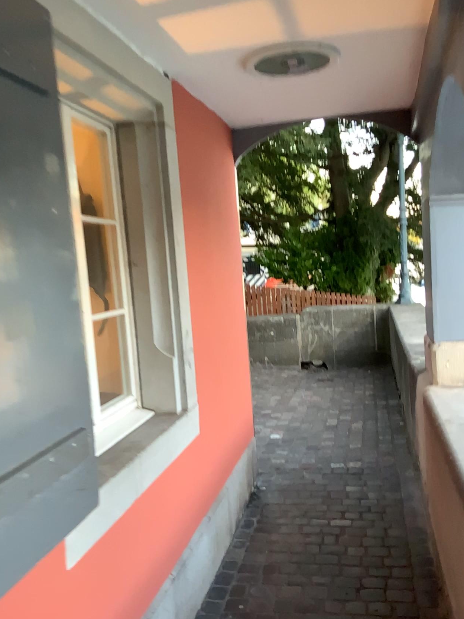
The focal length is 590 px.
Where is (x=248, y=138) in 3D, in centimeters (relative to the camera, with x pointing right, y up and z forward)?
(10, 106, 366)

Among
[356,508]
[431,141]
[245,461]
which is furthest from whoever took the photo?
[245,461]

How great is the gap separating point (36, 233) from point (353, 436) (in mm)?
3538

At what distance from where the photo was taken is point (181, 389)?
242 centimetres

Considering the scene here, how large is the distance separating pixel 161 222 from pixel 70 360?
1.09 metres

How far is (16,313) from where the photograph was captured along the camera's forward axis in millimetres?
1239

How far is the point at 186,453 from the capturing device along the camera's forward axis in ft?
8.21

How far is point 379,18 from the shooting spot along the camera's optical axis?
2007 millimetres

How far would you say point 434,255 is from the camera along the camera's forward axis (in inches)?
123

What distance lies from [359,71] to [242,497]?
2.30 m

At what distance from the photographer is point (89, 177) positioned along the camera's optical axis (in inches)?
99.3

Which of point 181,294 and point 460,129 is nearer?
point 181,294

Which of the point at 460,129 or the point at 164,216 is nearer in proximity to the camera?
the point at 164,216

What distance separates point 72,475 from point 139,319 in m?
1.05

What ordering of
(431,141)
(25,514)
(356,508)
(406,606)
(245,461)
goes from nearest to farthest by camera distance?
(25,514), (406,606), (431,141), (356,508), (245,461)

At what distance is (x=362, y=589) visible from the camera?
7.91 ft

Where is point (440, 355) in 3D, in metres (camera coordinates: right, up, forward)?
(1.11, -0.25, 3.14)

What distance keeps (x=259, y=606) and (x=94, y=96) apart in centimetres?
204

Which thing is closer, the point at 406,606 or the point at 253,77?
the point at 406,606

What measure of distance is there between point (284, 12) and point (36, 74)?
3.10ft

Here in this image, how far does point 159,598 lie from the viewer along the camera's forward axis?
6.71ft

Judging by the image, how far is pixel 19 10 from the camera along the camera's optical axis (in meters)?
1.33

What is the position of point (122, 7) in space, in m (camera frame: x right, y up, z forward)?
(-0.34, 0.93, 1.83)
